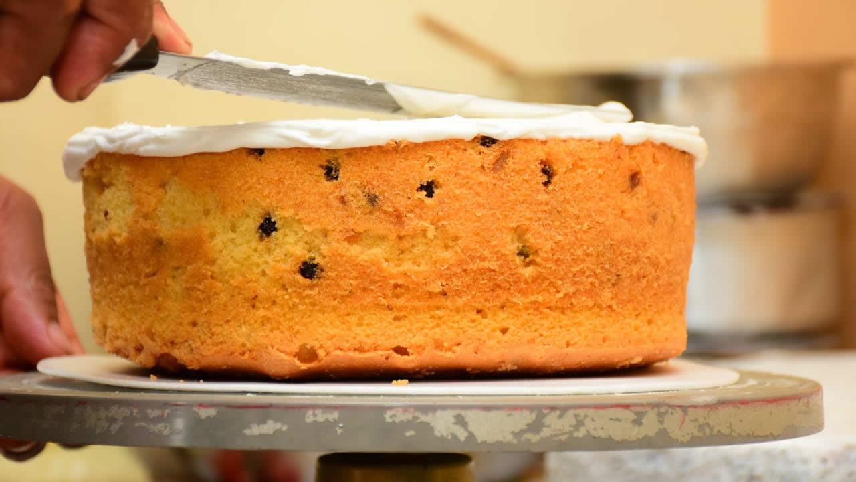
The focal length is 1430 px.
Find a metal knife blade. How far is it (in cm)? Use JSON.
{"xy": [336, 90], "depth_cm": 49.7}
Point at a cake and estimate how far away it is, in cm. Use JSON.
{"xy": [388, 246], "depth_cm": 49.3}
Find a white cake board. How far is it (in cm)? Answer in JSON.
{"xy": [505, 386], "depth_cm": 45.5}
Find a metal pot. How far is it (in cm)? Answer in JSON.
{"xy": [726, 112], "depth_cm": 101.5}
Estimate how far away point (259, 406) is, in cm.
41.8
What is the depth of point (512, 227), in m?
0.497
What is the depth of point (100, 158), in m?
0.518
